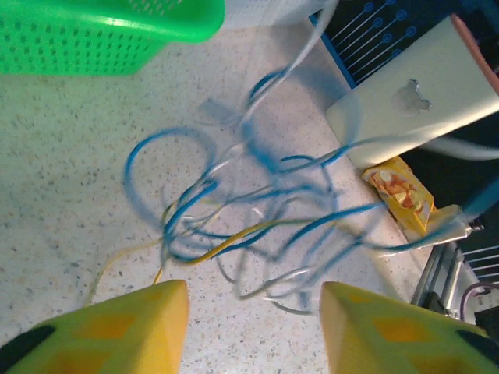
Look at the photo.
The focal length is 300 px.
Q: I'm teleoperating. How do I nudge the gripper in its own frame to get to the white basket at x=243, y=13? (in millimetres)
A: 15 millimetres to the left; 94 millimetres up; 350 millimetres forward
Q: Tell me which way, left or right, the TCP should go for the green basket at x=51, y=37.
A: left
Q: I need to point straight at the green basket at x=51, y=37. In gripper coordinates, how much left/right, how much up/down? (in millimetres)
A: 121 millimetres to the left; 71 millimetres up
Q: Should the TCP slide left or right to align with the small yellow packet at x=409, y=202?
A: right
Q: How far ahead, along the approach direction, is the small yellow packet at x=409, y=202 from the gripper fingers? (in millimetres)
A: 338 millimetres
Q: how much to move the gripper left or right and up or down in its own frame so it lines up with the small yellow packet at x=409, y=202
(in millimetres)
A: 238 millimetres to the right; 159 millimetres down
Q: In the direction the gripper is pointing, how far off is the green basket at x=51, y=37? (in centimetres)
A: 12.8 centimetres
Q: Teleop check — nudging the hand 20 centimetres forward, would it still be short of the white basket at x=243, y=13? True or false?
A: true
